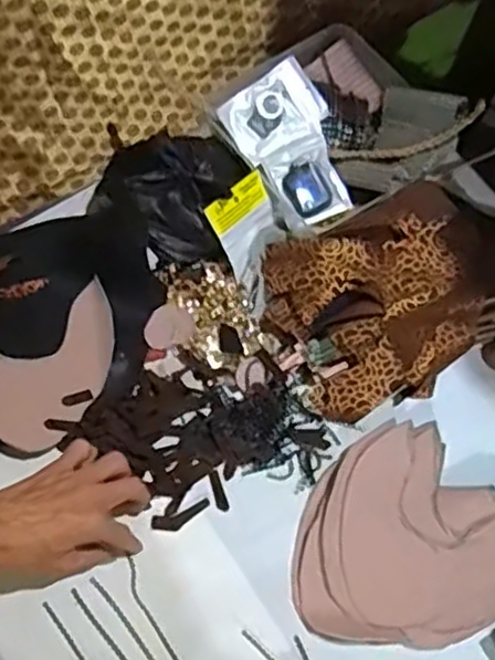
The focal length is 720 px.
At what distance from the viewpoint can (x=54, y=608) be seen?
606mm

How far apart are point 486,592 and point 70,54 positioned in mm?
651

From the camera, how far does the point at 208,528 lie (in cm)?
65.8

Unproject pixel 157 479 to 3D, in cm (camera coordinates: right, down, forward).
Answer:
(-8.5, 14.2, 66.4)

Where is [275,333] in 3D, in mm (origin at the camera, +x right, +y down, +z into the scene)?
(28, 5, 719)

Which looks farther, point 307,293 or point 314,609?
point 307,293

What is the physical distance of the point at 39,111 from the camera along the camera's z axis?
78.3 cm

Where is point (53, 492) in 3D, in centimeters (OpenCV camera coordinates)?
(-15.7, 13.1, 56.2)

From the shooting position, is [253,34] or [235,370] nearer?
[235,370]

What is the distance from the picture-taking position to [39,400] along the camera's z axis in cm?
66.1

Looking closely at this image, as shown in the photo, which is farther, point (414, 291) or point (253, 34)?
point (253, 34)

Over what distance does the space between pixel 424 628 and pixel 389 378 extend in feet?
0.742

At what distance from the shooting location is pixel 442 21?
1079 millimetres

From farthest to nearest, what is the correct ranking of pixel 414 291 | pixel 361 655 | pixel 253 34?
1. pixel 253 34
2. pixel 414 291
3. pixel 361 655

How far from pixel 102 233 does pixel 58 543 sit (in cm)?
32.4

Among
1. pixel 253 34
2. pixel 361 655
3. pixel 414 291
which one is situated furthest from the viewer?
pixel 253 34

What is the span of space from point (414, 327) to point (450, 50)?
25.93 inches

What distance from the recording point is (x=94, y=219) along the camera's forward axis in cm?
73.7

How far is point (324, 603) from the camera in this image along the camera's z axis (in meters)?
0.634

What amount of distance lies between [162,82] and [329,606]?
60.0cm

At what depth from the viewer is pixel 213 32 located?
0.833m

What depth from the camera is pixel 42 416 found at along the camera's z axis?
0.657m

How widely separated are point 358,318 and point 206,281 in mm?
154
